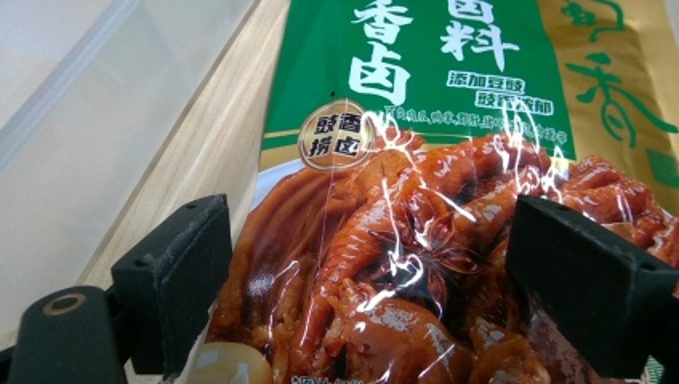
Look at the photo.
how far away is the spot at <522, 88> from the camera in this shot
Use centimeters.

12.3

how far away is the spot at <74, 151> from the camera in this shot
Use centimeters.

11.3

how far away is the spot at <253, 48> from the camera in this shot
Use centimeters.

13.7

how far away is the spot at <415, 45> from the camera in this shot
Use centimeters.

13.0

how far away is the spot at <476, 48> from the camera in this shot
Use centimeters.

13.0

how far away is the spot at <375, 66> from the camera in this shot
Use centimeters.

12.4

